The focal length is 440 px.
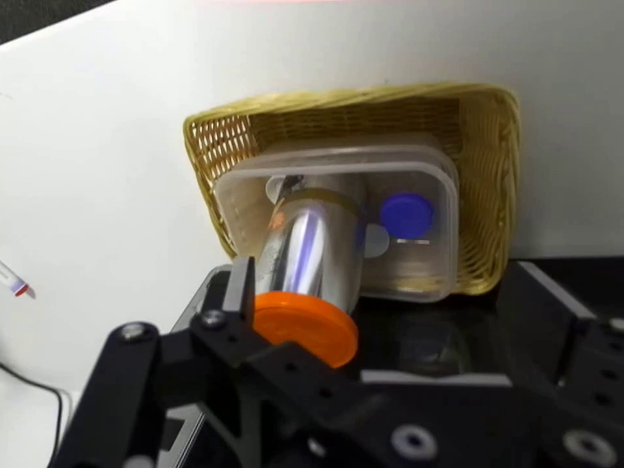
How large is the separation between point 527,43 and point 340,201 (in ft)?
0.553

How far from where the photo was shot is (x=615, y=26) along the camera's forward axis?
0.306 metres

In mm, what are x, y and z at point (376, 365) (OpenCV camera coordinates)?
(47, 98, 335)

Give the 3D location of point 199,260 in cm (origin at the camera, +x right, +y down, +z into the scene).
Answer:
(-13.7, 3.2, 52.7)

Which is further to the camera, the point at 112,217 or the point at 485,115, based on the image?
the point at 112,217

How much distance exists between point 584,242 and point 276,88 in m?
0.289

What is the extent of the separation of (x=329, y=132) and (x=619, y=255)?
10.00 inches

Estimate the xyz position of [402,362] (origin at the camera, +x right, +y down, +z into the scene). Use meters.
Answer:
(0.065, 0.094, 0.331)

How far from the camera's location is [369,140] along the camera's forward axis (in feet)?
1.128

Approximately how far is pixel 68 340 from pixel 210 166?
1.758 ft

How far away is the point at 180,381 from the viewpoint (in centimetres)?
10.9

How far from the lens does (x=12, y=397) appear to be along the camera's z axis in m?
0.873

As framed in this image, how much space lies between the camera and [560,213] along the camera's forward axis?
1.253 ft

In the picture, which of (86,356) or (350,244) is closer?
(350,244)

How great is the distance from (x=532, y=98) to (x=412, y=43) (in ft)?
0.318

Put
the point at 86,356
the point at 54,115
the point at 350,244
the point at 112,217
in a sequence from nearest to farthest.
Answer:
1. the point at 350,244
2. the point at 54,115
3. the point at 112,217
4. the point at 86,356

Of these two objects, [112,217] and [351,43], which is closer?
[351,43]

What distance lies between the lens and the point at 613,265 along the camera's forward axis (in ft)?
1.202

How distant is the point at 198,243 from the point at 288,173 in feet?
0.765

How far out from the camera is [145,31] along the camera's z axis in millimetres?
380

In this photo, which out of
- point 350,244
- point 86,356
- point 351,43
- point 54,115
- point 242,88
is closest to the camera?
point 350,244

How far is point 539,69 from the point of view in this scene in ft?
1.085

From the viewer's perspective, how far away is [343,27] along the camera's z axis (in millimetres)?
345
